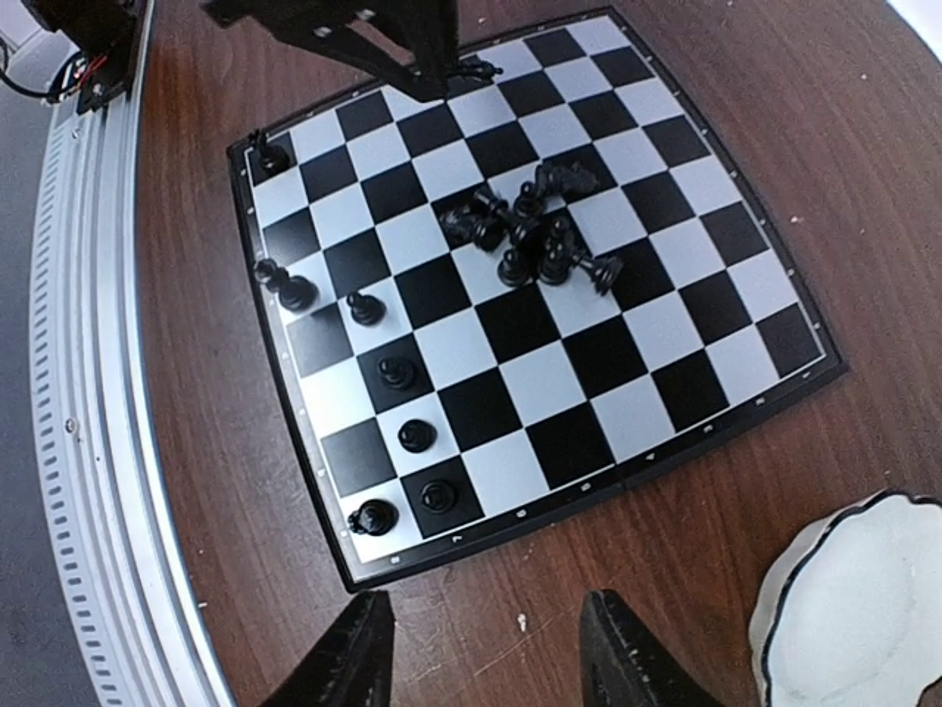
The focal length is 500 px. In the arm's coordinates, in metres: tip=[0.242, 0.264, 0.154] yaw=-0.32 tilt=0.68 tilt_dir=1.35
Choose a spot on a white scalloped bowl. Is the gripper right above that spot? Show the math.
White scalloped bowl: pixel (854, 589)
Spot straight below the gripper: (508, 541)
Offset right in the picture ~ 0.182 m
Offset up in the picture ~ -0.046 m
Picture right, in the arm's axes = (cos(yaw), sin(yaw)) = (cos(-0.32), sin(-0.32)) = (0.949, -0.315)
Picture up, in the arm's axes = (-sin(yaw), cos(yaw)) = (0.315, 0.949)
Move = offset right * picture right + offset up * picture up = 0.182 * (0.949, -0.315) + (-0.046) * (0.315, 0.949) = (0.158, -0.101) m
Target = tip + move = (0.242, 0.264) + (0.158, -0.101) = (0.400, 0.163) m
Distance to move = sqrt(0.158**2 + (-0.101)**2) = 0.188 m
Lined up (within 0.02 m)? 0.188 >= 0.02, so no
